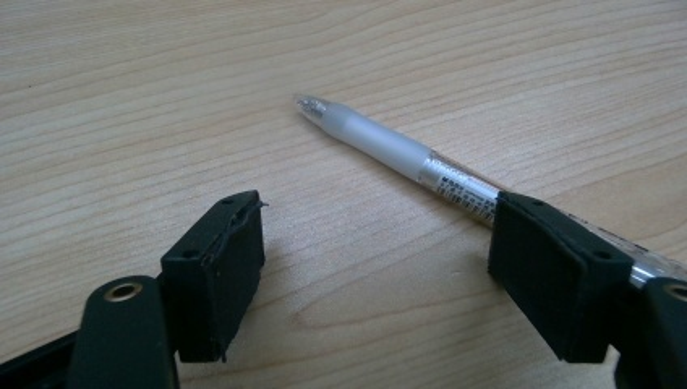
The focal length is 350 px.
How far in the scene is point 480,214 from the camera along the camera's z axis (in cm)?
11.1

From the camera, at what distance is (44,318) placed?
100 mm

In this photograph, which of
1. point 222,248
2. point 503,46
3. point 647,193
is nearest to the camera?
point 222,248

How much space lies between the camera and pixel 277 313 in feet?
0.33

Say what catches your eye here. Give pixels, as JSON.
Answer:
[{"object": "clear plastic pen", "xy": [405, 153]}]

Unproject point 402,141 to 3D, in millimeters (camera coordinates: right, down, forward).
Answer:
(20, -18, 118)

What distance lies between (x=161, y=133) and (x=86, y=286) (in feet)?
0.19

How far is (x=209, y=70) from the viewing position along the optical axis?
0.15 meters

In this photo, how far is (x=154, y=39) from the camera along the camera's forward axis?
157 millimetres

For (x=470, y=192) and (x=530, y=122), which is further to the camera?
(x=530, y=122)

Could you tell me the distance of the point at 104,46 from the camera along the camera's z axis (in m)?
0.15

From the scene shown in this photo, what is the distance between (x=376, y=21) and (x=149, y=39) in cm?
10.4

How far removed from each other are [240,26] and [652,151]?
6.93 inches

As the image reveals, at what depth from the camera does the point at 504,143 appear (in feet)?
0.43

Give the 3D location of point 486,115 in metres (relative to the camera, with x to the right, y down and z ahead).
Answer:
(0.056, -0.031, 0.136)

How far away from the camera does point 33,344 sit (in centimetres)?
9.7

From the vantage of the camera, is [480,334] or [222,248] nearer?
[222,248]

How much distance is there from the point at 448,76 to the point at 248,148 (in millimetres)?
86
